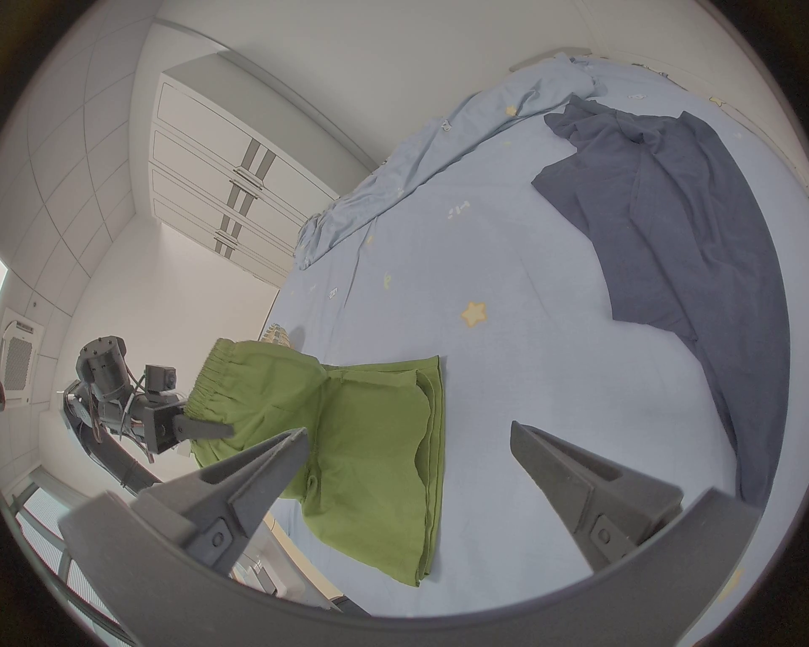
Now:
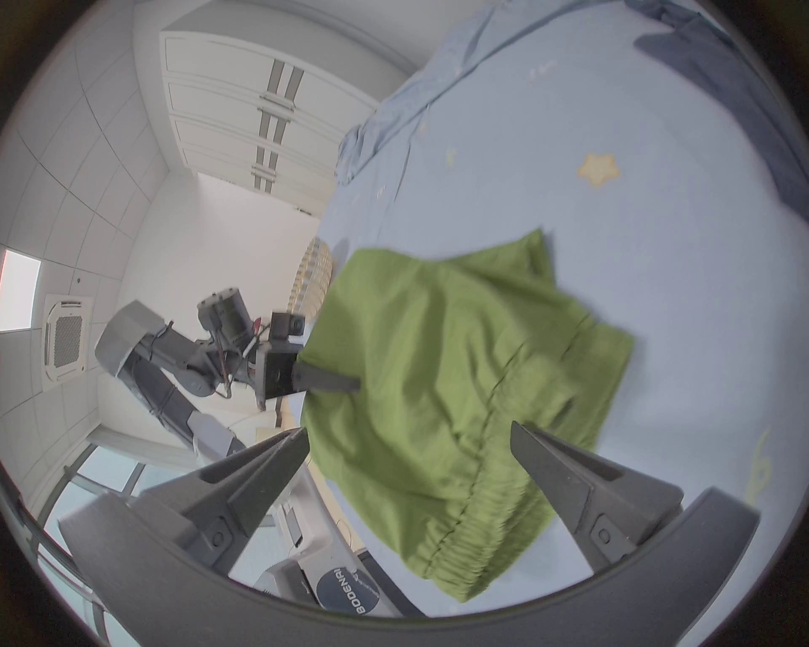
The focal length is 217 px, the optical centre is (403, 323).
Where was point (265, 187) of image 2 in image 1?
[225, 252]
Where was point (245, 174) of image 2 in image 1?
[208, 237]
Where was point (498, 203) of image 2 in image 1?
[413, 331]
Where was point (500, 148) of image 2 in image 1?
[419, 284]
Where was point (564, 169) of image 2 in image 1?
[454, 310]
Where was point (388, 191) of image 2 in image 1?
[340, 294]
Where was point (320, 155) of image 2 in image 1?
[281, 232]
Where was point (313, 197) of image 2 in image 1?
[270, 269]
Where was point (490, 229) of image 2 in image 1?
[407, 350]
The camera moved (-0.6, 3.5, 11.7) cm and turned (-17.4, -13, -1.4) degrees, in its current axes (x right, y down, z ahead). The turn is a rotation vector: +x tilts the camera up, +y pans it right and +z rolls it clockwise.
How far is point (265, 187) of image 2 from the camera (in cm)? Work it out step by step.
Match in image 1: (225, 252)
Lens distortion: too large to triangulate
Estimated depth ≈ 174.1 cm
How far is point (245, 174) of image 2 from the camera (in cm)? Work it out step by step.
Match in image 1: (208, 237)
Lens distortion: too large to triangulate
Estimated depth ≈ 153.5 cm
